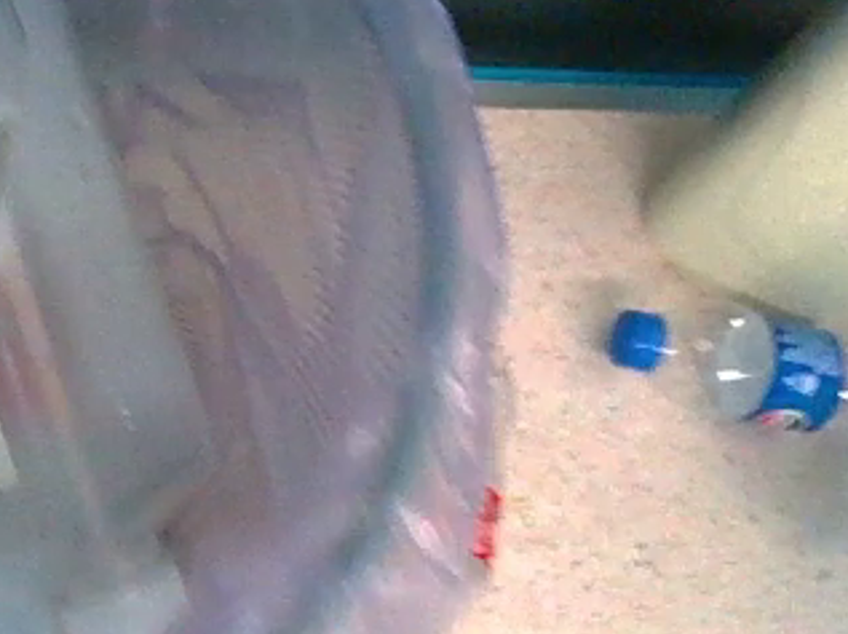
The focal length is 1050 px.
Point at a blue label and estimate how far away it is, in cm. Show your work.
Position in the image: (801, 399)
Edges: (789, 430), (816, 329)
Apparent size = sqrt((816 - 789)^2 + (430 - 329)^2) = 105 px
Actual size ≈ 5.4 cm
Depth = focal length * actual size / apparent size = 1050 * 5.4 / 105 = 54.0 cm
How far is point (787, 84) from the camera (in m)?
0.489
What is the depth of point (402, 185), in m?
0.206
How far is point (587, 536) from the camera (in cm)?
50.2
